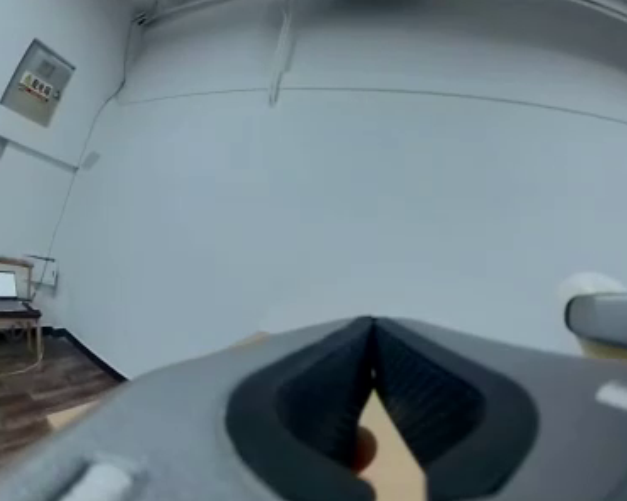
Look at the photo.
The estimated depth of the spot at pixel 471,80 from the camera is 105 centimetres.
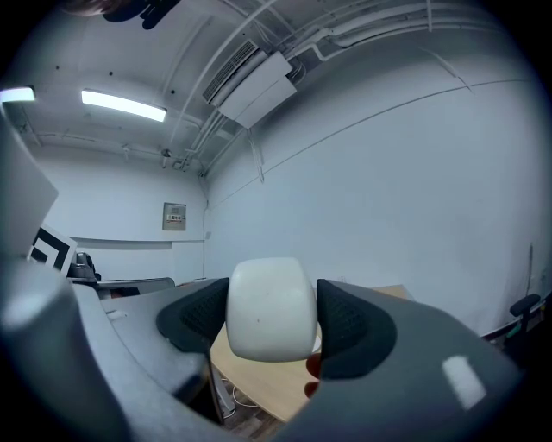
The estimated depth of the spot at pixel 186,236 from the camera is 220 centimetres.
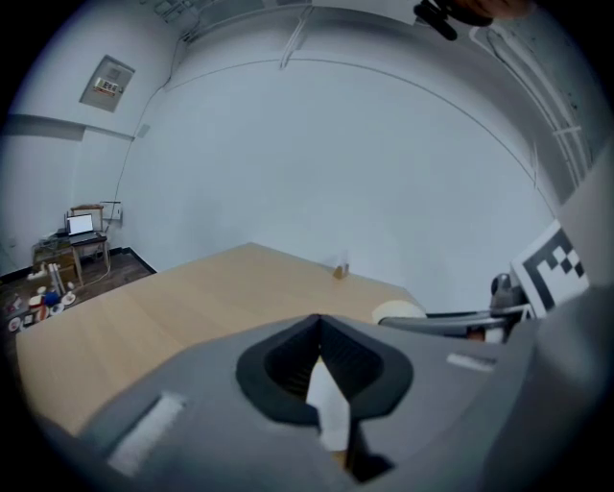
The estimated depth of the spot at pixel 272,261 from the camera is 66 centimetres.
